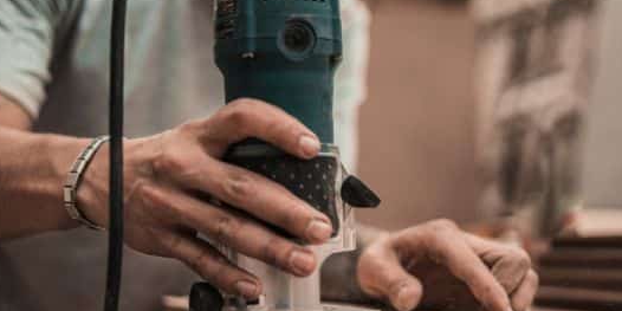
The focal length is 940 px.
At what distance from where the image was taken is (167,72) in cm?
96

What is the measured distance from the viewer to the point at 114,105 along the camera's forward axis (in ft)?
2.01

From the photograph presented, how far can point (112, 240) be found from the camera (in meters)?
0.60

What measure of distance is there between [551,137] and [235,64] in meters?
1.71

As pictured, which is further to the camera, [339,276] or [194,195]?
[339,276]

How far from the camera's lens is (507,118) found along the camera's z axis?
86.5 inches

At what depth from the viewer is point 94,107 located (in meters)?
0.92

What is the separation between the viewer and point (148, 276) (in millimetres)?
950

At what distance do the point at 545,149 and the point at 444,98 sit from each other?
1.92 feet

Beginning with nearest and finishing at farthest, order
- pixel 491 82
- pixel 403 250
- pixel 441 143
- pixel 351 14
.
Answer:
pixel 403 250
pixel 351 14
pixel 441 143
pixel 491 82

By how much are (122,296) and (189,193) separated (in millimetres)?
389

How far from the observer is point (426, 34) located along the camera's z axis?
151 centimetres

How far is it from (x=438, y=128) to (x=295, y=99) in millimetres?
1211

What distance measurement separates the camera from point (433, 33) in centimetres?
153

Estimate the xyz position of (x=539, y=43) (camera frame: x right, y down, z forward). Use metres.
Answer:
(0.55, -0.27, 2.27)

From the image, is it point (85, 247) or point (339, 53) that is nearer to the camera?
point (339, 53)

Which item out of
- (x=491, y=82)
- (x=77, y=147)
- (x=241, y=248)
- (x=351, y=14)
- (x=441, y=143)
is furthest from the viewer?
(x=491, y=82)

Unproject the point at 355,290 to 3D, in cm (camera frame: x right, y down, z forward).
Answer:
(4, 13, 89)

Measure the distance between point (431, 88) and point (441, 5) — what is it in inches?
11.7

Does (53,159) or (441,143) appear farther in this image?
(441,143)

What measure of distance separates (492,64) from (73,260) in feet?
4.29

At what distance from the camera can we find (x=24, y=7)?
844 millimetres

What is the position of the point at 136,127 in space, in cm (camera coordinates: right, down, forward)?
(-17, -3, 91)
